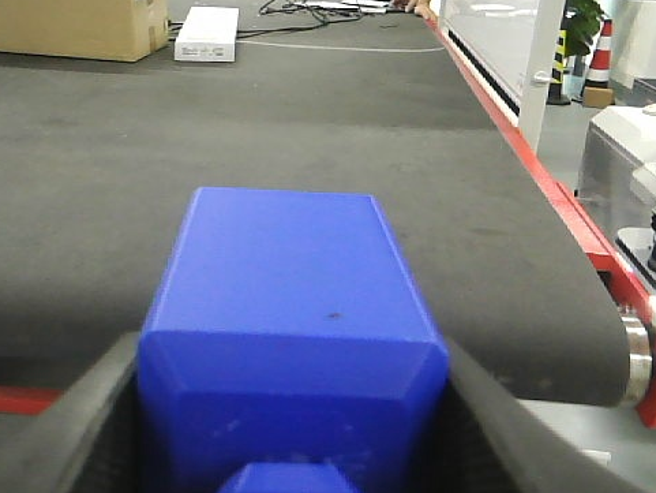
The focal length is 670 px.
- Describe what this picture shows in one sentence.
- A glossy blue object fills the foreground in front of a wide dark conveyor belt with a red frame, with a cardboard box, a white box and some cables at the far end.
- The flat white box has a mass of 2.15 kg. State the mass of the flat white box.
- 2.15 kg
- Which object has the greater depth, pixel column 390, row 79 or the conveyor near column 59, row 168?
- pixel column 390, row 79
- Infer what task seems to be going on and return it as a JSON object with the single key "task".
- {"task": "handling items on a conveyor belt"}
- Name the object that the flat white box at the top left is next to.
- a cardboard box
